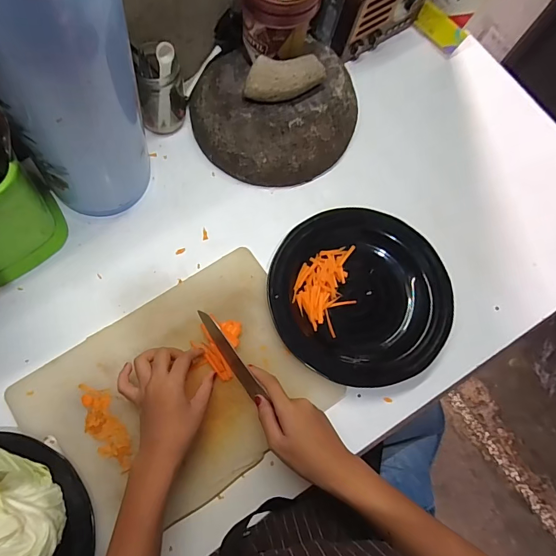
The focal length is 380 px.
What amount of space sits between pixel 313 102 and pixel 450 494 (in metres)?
1.353

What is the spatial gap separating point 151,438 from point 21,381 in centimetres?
19.2

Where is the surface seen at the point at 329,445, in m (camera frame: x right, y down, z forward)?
(0.050, 0.170, 0.381)

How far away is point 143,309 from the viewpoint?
46.7 centimetres

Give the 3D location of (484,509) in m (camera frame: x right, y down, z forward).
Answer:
(0.673, 0.773, 1.304)

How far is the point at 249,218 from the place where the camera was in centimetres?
54.3

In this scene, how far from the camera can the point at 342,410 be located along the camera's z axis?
467 millimetres

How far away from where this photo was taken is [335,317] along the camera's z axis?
50.6cm

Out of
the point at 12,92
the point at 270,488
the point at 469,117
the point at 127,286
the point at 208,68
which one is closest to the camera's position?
the point at 12,92

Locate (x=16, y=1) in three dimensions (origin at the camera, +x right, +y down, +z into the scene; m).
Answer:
(-0.169, -0.176, 0.245)

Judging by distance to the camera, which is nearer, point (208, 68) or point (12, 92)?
point (12, 92)

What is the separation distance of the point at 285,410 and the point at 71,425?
0.255 m

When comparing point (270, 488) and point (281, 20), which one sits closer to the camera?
point (270, 488)

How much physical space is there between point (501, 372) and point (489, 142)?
1134 millimetres

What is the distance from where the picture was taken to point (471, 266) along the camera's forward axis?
578 mm

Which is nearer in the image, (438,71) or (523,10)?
(438,71)

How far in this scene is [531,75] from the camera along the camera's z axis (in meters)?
1.543

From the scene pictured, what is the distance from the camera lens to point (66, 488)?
0.376 meters

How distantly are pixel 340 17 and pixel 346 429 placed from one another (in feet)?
1.878

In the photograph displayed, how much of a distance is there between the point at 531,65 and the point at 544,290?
1.291 m

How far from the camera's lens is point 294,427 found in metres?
0.376

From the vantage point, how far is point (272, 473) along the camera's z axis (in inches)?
17.07

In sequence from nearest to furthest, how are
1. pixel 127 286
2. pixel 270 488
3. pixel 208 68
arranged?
pixel 270 488 → pixel 127 286 → pixel 208 68
